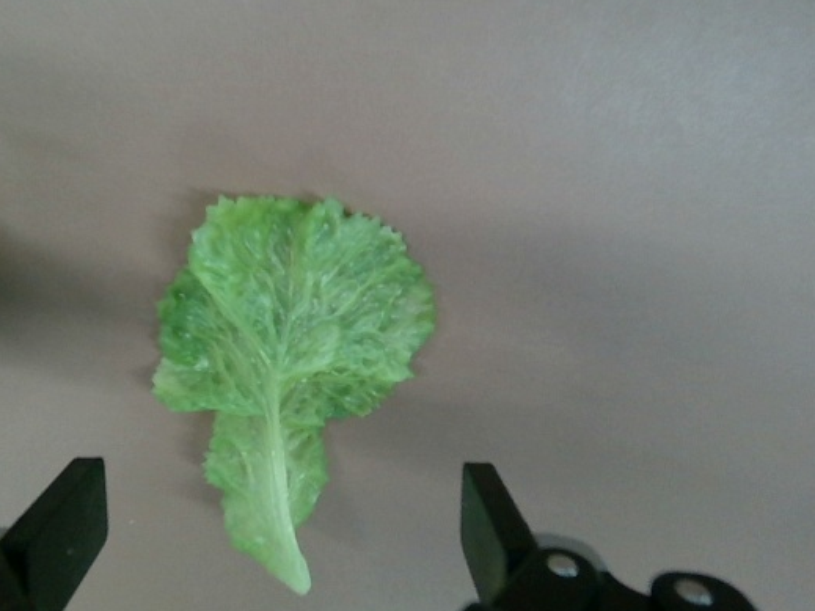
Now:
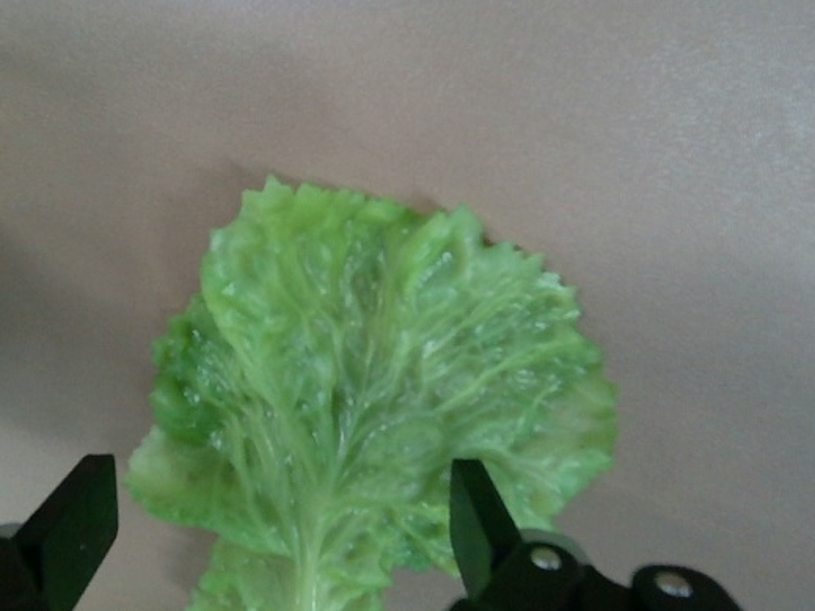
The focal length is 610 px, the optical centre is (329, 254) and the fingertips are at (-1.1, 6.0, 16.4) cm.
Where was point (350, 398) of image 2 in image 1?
[283, 315]
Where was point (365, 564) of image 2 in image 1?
[307, 414]
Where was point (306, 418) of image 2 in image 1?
[260, 331]
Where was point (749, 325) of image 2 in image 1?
[502, 239]
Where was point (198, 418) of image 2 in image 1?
[191, 348]
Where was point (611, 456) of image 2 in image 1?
[434, 324]
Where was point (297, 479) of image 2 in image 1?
[259, 369]
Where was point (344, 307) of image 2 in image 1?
[272, 263]
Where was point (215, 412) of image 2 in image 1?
[201, 342]
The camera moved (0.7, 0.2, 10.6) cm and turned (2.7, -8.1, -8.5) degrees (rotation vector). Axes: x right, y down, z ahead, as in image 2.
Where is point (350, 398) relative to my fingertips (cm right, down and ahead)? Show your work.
Match in image 1: (283, 315)
Lens distortion: small
Corrected for the turn = (283, 315) rotated by (-2.7, 8.1, 8.5) degrees = (358, 343)
Shift in y = 343 - 398 = -55 px
Pixels from centre = 343 - 254 = 89 px
Depth = (focal length · move down - pixels from centre · move ahead) / shift = (610 · 0.2 - 89 · 10.6) / (-55) = (122 - 943.4) / (-55) = -821.4 / (-55) = 14.9 cm
Right of the camera = (x - centre x) · depth / focal length = (350 - 329) · 14.9 / 610 = 0.5 cm
Down from the camera = (y - centre y) · depth / focal length = (398 - 254) · 14.9 / 610 = 3.5 cm
From the fingertips = (right, down, depth) - fingertips = (0.5, 3.5, 14.9) - (-1.1, 6.0, 16.4) = (1.6, -2.5, -1.5) cm
Between the fingers? no
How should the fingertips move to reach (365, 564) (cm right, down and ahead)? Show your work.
Match in image 1: (307, 414)
Lens distortion: small
Corrected for the turn = (307, 414) rotated by (-2.7, 8.1, 8.5) degrees = (367, 447)
Shift in y = 447 - 564 = -117 px
Pixels from centre = 447 - 254 = 193 px
Depth = (focal length · move down - pixels from centre · move ahead) / shift = (610 · 0.2 - 193 · 10.6) / (-117) = (122 - 2045.8) / (-117) = -1923.8 / (-117) = 16.4 cm
Right of the camera = (x - centre x) · depth / focal length = (365 - 329) · 16.4 / 610 = 1.0 cm
Down from the camera = (y - centre y) · depth / focal length = (564 - 254) · 16.4 / 610 = 8.3 cm
From the fingertips = (right, down, depth) - fingertips = (1.0, 8.3, 16.4) - (-1.1, 6.0, 16.4) = (2.1, 2.3, 0.0) cm
Between the fingers? no
